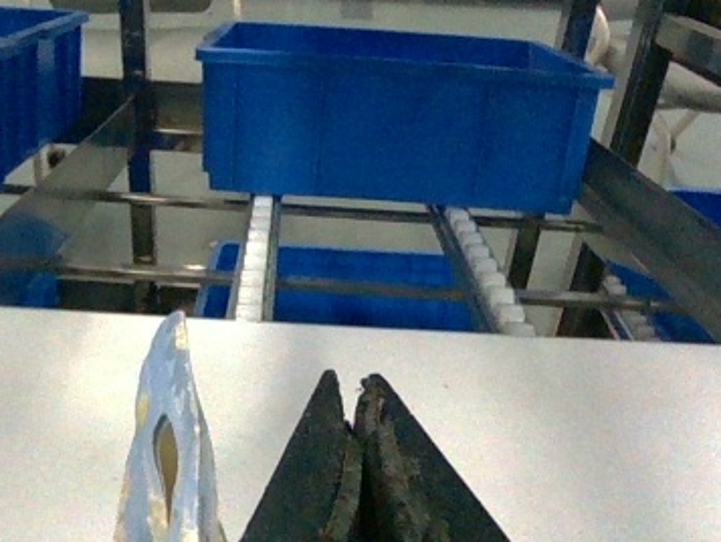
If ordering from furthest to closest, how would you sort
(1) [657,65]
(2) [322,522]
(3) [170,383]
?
(1) [657,65] > (3) [170,383] > (2) [322,522]

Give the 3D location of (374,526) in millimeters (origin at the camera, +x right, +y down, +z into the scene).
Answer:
(1, 26, 86)

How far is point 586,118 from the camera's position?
94.5cm

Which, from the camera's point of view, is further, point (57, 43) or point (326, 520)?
point (57, 43)

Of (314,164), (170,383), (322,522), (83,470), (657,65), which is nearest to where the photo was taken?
(322,522)

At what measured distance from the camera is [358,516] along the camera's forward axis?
0.088 m

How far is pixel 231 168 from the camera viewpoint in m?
0.946

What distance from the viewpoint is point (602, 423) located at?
1.718 ft

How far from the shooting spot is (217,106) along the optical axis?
0.909 m

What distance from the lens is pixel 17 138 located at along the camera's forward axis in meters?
0.918

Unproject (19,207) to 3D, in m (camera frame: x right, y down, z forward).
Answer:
(-0.309, -0.057, 0.702)

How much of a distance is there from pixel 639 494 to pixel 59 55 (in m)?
0.885

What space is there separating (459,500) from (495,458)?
0.424 meters

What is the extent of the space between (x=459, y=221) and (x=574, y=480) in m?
0.487

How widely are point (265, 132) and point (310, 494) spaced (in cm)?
87.3

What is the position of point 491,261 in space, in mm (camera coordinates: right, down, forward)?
(130, -10, 828)

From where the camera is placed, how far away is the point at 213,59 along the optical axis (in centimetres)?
88.4

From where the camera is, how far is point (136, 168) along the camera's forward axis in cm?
121.1

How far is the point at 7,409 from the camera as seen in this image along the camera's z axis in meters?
0.467

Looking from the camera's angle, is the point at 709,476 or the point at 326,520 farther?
the point at 709,476

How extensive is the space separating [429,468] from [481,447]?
16.65 inches

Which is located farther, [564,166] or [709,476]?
[564,166]
